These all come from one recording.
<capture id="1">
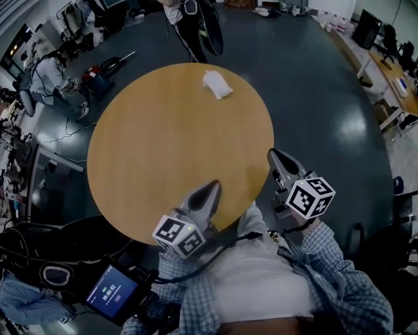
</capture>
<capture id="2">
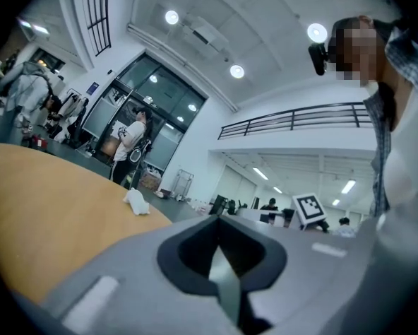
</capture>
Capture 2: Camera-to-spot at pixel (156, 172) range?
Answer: 271 cm.
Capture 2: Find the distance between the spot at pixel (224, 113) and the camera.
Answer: 350 cm.
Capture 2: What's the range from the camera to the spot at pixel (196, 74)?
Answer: 270 cm.
